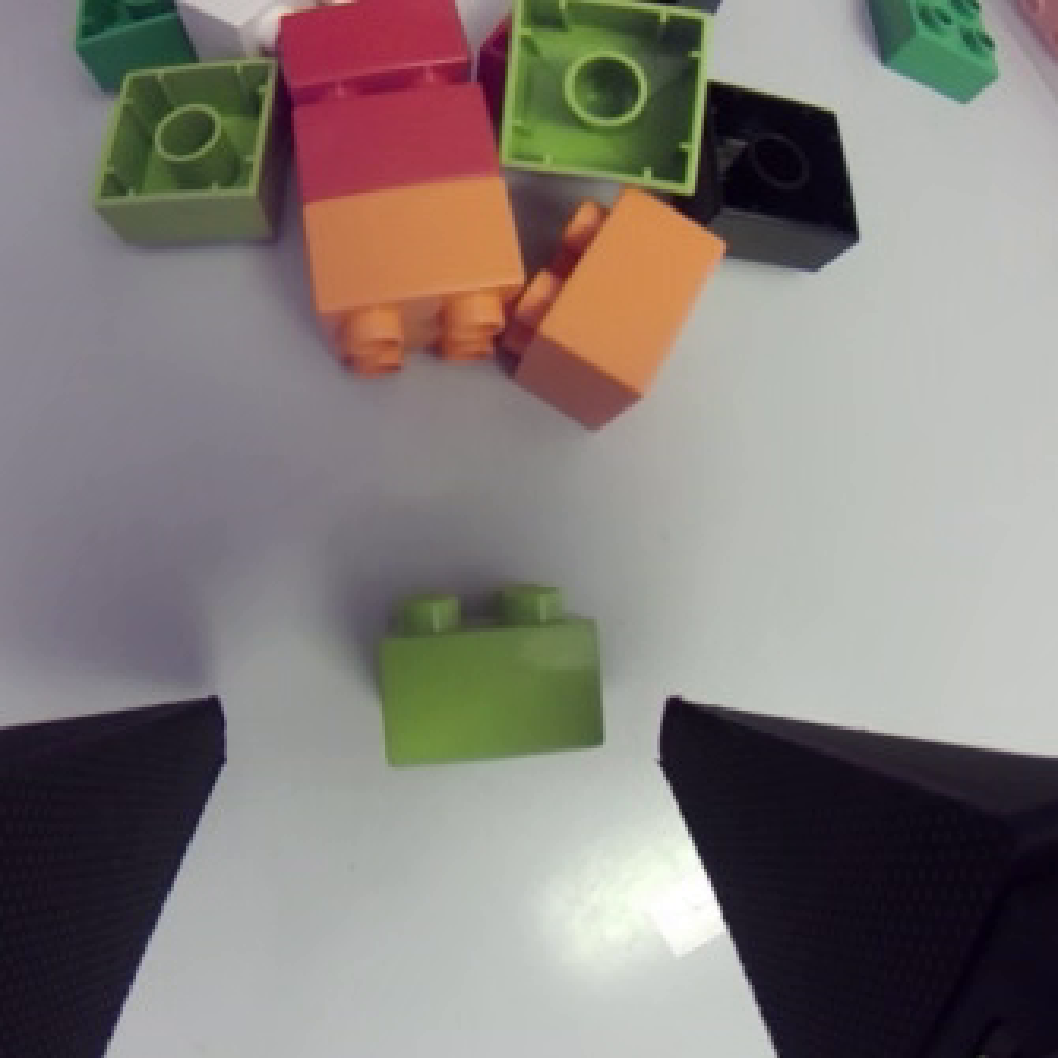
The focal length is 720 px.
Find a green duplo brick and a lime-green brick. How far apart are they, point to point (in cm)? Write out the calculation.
Green duplo brick: at (491, 683), depth: about 9.9 cm
Lime-green brick: at (187, 187), depth: about 11.8 cm
Difference across the image: about 10.3 cm
Depth difference = 11.8 - 9.9 = 1.9 cm
Total distance = sqrt(difference across the image^2 + depth difference^2) = sqrt(10.3^2 + 1.9^2) = 10.5 cm
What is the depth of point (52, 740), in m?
0.069
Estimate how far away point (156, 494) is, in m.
0.129
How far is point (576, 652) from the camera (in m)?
0.100
